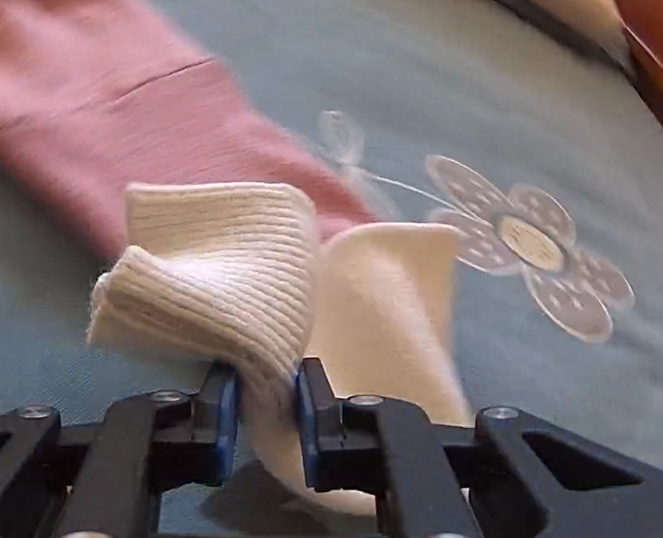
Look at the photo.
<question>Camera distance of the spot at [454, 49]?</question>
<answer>57.9 cm</answer>
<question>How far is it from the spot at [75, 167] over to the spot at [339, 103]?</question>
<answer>21.1 cm</answer>
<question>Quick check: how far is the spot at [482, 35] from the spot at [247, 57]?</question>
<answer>38.5 cm</answer>
